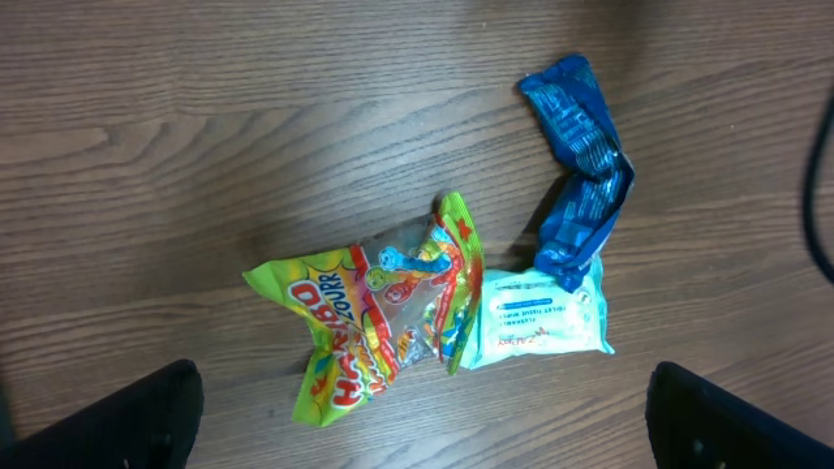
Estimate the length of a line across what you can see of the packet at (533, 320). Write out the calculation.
Physical size: about 6.7 cm
Edges: (528, 269), (537, 353)
Size in the image = sqrt((537 - 528)^2 + (353 - 269)^2) = 84 px
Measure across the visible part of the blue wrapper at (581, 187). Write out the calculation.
Physical size: about 16.6 cm
Edges: (570, 56), (588, 268)
Size in the image = sqrt((588 - 570)^2 + (268 - 56)^2) = 213 px
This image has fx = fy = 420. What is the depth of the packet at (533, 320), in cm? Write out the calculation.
Distance = focal length * physical size / size in the image = 420 * 6.7 / 84 = 33.5 cm
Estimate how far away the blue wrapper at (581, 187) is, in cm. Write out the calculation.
Distance = focal length * physical size / size in the image = 420 * 16.6 / 213 = 32.7 cm
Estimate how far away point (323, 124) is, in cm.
31.4
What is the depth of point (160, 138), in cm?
29.4
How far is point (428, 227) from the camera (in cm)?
31.7
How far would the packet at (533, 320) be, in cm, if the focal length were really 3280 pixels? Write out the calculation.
Distance = focal length * physical size / size in the image = 3280 * 6.7 / 84 = 261.6 cm
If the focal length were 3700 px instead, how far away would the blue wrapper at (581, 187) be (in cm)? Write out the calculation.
Distance = focal length * physical size / size in the image = 3700 * 16.6 / 213 = 288.4 cm
